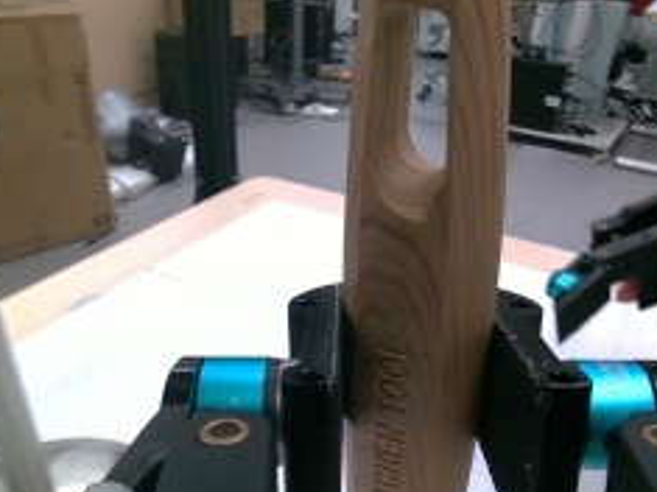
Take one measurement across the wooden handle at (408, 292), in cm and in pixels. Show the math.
Actual size ≈ 2.2 cm
Opposite edges: (344, 289), (492, 297)
Size in the image = √((492 - 344)² + (297 - 289)²) = 148 px
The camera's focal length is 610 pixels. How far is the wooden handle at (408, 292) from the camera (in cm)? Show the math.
Depth = focal length × actual size / size in the image = 610 × 2.2 / 148 = 9.1 cm
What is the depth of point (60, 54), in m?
1.665
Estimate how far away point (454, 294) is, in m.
0.087
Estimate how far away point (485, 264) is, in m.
0.087
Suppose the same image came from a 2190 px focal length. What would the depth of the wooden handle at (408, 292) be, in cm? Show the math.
Depth = focal length × actual size / size in the image = 2190 × 2.2 / 148 = 32.6 cm
